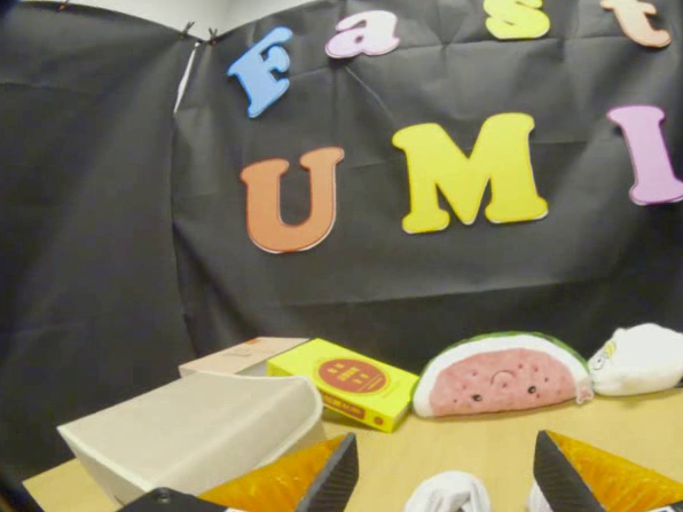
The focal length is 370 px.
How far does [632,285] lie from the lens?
0.654 meters

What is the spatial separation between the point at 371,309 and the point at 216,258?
0.541 m

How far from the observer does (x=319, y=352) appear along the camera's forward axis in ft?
2.349

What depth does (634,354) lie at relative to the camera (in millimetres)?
416

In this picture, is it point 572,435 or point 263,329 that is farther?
point 263,329

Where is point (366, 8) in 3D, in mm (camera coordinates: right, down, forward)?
(-8, -971, 996)

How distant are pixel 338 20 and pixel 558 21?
72.2cm

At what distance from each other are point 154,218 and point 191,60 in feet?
2.715

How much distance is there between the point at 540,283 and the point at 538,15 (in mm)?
921

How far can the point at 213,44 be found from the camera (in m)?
1.296

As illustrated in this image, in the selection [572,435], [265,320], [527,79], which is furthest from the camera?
[265,320]

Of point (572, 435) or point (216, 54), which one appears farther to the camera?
point (216, 54)

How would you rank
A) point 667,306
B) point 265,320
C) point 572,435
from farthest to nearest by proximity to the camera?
1. point 265,320
2. point 667,306
3. point 572,435

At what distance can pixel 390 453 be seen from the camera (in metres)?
0.444

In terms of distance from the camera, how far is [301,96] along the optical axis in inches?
41.99

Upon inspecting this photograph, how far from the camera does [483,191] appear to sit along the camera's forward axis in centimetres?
82.0

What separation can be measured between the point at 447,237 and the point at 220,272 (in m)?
0.695

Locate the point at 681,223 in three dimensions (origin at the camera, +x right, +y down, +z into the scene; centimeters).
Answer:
(76.9, -10.2, 58.4)

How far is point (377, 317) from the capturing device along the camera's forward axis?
3.010 ft

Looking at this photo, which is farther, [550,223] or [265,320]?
[265,320]

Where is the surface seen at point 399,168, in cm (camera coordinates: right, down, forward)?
(13.9, -25.6, 91.8)

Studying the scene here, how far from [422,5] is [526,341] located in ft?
3.831

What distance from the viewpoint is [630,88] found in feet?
2.100
